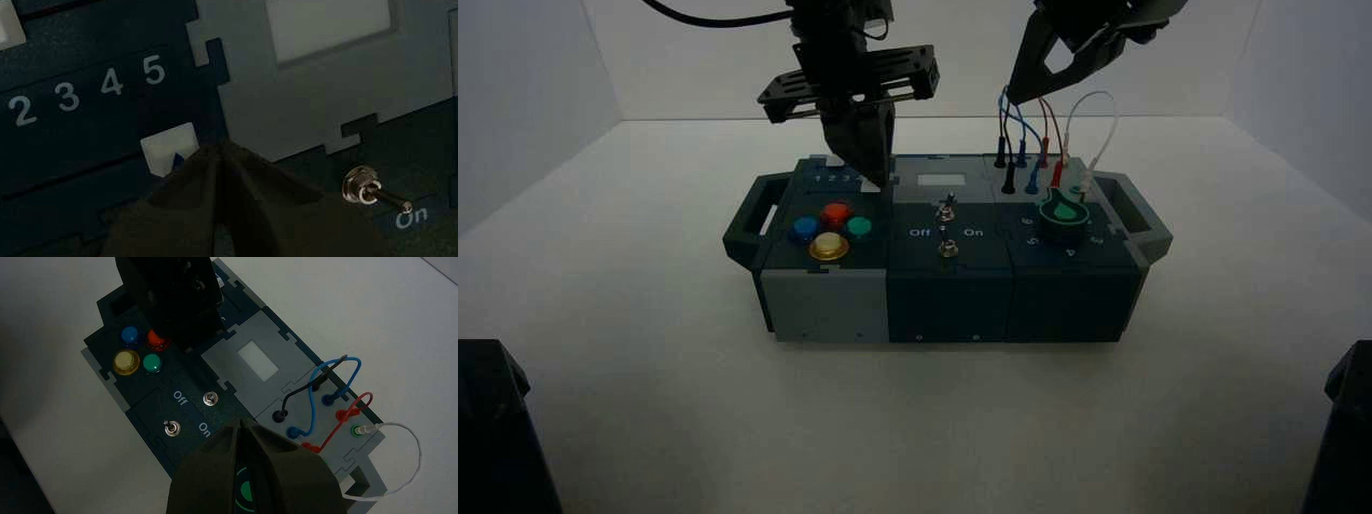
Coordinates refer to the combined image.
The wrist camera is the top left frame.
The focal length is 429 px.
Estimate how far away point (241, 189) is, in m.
0.106
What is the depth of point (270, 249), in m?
0.083
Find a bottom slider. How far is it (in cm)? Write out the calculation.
Location: (169, 145)
Opposite edges: (146, 160), (198, 141)
Span in the image = sqrt((198 - 146)**2 + (160 - 141)**2) = 55 px
Real span ~ 1.9 cm
Distance from the camera = focal length * real span / span in the image = 429 * 1.9 / 55 = 14.8 cm
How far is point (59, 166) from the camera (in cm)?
14.6
